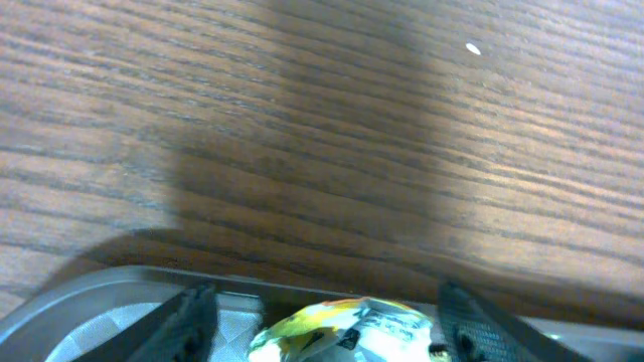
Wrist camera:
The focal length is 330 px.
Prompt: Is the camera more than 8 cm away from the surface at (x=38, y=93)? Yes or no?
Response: Yes.

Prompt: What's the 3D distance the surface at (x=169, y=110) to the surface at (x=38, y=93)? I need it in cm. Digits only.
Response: 4.1

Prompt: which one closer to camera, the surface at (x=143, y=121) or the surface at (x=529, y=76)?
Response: surface at (x=143, y=121)

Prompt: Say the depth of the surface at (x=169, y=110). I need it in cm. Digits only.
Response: 11.6

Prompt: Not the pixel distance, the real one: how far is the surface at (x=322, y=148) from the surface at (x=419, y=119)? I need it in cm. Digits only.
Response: 4.3

